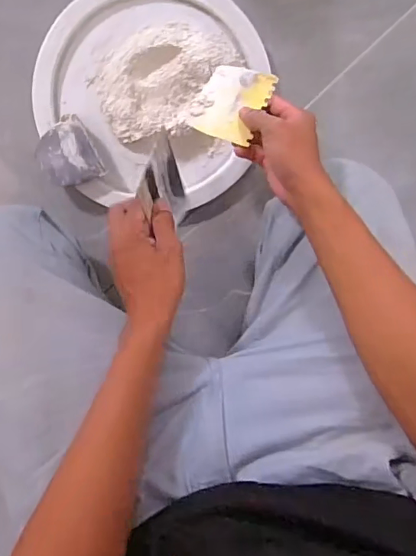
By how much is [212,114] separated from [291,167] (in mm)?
120

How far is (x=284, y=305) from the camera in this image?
1.754ft

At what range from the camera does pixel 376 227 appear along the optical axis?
0.542 m

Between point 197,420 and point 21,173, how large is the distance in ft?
1.348

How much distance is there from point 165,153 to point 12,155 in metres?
0.268

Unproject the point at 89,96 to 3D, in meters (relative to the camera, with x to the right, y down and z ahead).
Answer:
(-0.155, -0.235, 0.584)

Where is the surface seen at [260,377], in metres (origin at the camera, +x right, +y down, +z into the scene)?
(0.046, 0.088, 0.496)

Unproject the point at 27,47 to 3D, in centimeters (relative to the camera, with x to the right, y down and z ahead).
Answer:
(-24.5, -31.2, 58.6)

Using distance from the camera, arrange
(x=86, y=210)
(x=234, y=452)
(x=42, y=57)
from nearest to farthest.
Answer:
(x=234, y=452)
(x=42, y=57)
(x=86, y=210)

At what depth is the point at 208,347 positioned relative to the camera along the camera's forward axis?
0.706 metres

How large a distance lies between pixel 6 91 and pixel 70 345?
14.37 inches

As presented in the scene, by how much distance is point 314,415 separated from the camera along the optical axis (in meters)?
0.476

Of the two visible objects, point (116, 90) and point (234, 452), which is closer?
point (234, 452)

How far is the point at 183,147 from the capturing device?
0.636m

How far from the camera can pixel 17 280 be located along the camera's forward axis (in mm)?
489

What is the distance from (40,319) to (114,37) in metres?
0.360

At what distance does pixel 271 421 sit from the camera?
47.5 cm

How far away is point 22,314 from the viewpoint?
48.1 cm

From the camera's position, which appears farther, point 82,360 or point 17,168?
point 17,168

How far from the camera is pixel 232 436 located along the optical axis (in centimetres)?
46.8

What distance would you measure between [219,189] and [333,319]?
21.5cm

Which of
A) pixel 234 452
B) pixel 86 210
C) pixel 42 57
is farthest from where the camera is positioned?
pixel 86 210

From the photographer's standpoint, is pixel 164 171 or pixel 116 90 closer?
pixel 164 171
